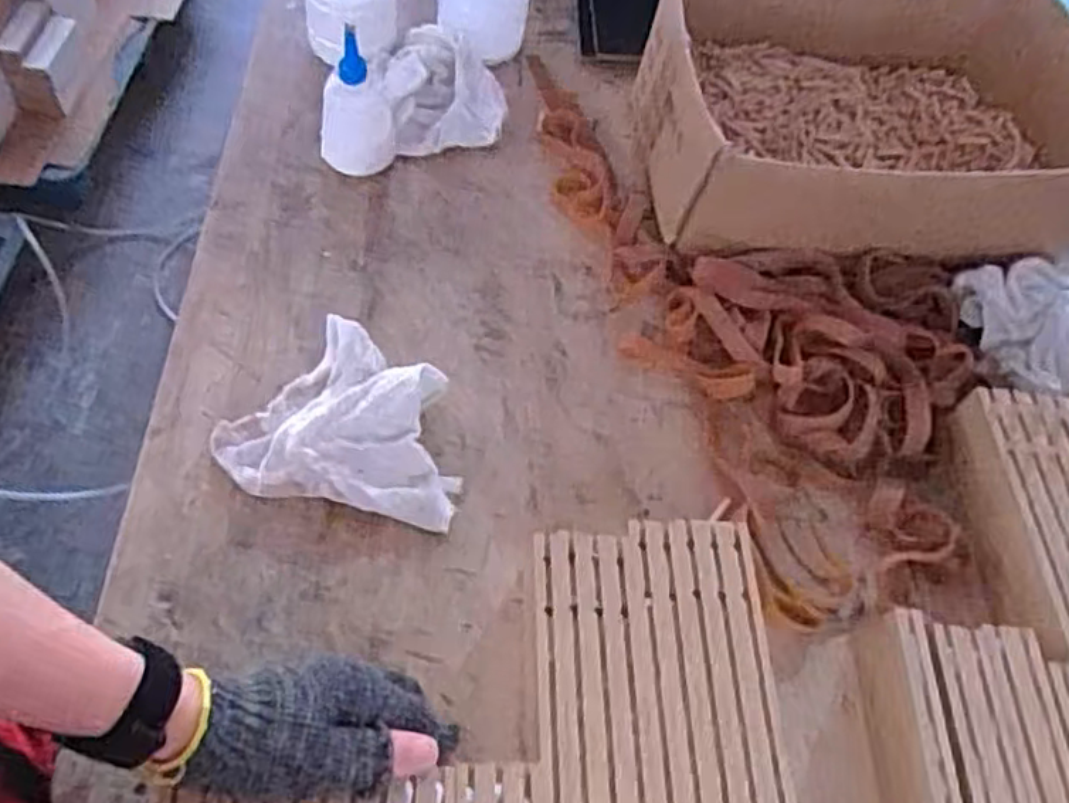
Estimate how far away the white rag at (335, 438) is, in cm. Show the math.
Edges: (210, 436), (462, 489)
Real span ≈ 18.7 cm
Span in pixels = √((462 - 210)² + (489 - 436)²) = 258 px
Focal length ≈ 890 px
Depth = focal length × real span / span in pixels = 890 × 18.7 / 258 = 64.5 cm
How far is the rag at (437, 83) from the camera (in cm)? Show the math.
Edges: (428, 24), (428, 157)
Real span ≈ 12.9 cm
Span in pixels = 157 - 24 = 133 px
Depth = focal length × real span / span in pixels = 890 × 12.9 / 133 = 86.3 cm
